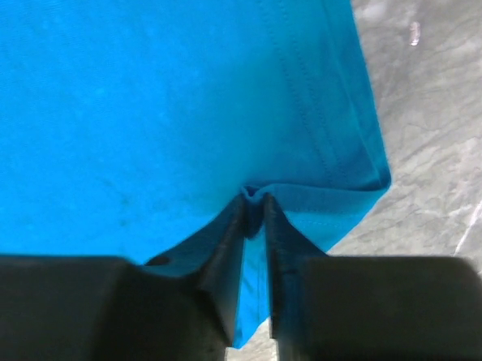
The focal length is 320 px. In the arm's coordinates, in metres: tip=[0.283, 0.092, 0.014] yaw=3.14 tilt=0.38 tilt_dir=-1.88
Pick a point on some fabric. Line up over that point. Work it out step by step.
Fabric: at (163, 93)
Going straight down, the gripper lands at: (254, 204)
Offset right in the picture ≈ -0.034 m
Offset up in the picture ≈ 0.053 m
Picture right, in the arm's axes = (cos(yaw), sin(yaw)) = (cos(3.14), sin(3.14)) = (-1.000, 0.002)
Picture up, in the arm's axes = (-sin(yaw), cos(yaw)) = (-0.002, -1.000)
Move = offset right · picture right + offset up · picture up = -0.034 · (-1.000, 0.002) + 0.053 · (-0.002, -1.000) = (0.034, -0.053) m
New position = tip + move = (0.283, 0.092) + (0.034, -0.053) = (0.317, 0.039) m
Distance to move = √(0.034² + (-0.053)²) = 0.063 m
Already lined up (within 0.02 m)? 0.063 ≥ 0.02, so no
